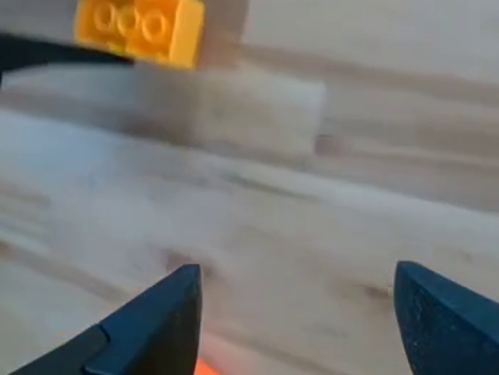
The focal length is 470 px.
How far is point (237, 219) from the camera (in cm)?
24.5
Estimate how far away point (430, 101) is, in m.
0.204
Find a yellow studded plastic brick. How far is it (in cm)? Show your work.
Position in the image: (139, 22)
Endpoints: (77, 9), (201, 34)
Size in pixels = sqrt((201 - 77)^2 + (34 - 9)^2) = 126 px
Actual size: about 6.1 cm
Distance = focal length * actual size / size in pixels = 470 * 6.1 / 126 = 22.8 cm
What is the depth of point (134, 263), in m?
0.273
